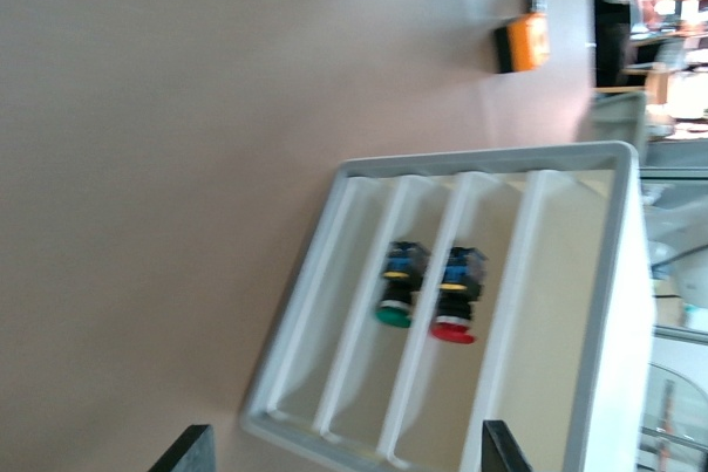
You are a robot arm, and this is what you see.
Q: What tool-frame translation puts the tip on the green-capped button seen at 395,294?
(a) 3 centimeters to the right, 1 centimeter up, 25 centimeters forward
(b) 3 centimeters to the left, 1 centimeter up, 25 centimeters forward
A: a
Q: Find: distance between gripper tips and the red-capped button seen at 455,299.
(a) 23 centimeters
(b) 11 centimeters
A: a
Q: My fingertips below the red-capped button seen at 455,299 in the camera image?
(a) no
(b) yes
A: b
